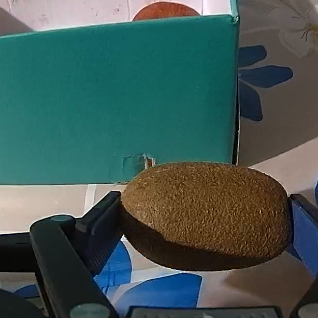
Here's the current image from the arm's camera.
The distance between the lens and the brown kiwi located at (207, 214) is 12 centimeters.
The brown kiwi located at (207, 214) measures 4 centimeters across.
